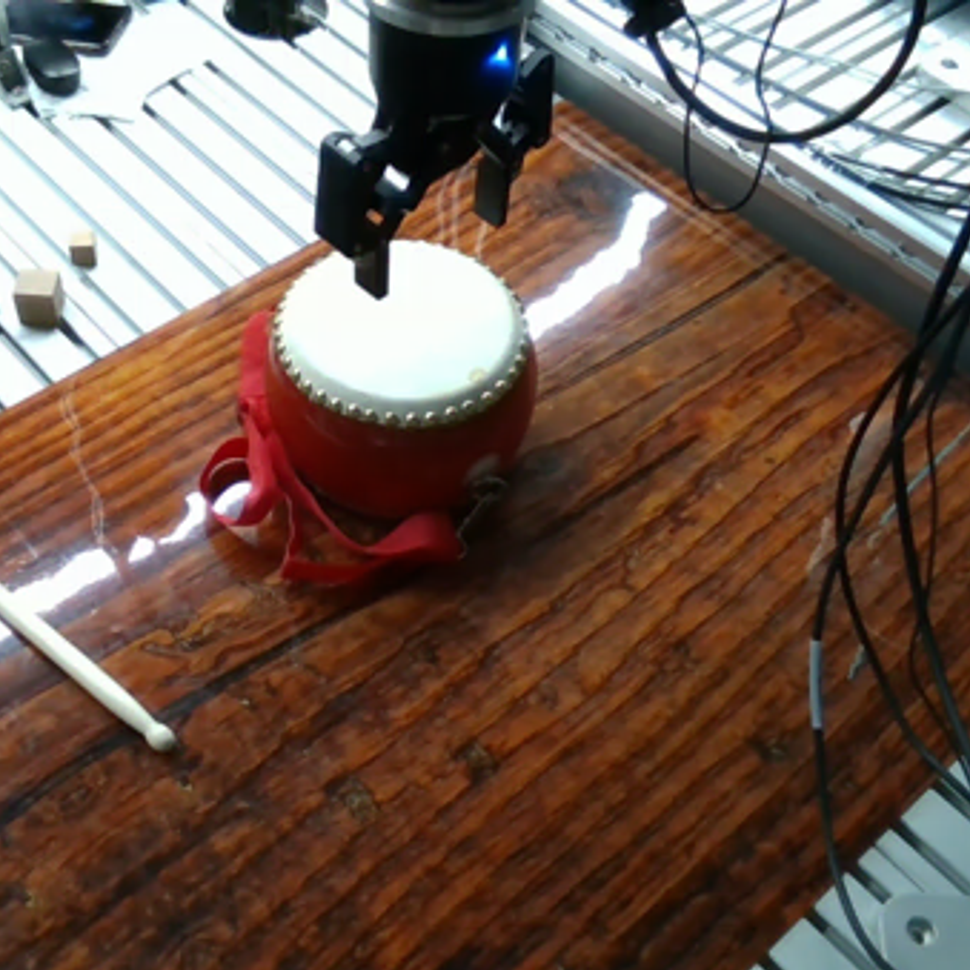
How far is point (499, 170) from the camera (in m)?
0.73
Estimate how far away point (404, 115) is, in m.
0.64
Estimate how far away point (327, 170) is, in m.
0.65
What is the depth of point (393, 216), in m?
0.68
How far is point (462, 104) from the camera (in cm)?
62.6
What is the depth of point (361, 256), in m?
0.70
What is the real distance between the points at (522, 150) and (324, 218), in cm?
12.4
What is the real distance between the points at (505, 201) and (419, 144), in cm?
9.9
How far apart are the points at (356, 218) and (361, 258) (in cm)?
4.1
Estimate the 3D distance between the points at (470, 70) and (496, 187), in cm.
13.1
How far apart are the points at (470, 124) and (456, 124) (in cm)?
0.8
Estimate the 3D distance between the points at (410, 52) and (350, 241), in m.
0.10
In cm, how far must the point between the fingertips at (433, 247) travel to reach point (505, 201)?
4.8
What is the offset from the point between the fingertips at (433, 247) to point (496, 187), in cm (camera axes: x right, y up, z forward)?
3.5, 3.3, -0.3
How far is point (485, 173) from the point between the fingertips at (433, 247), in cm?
5.0
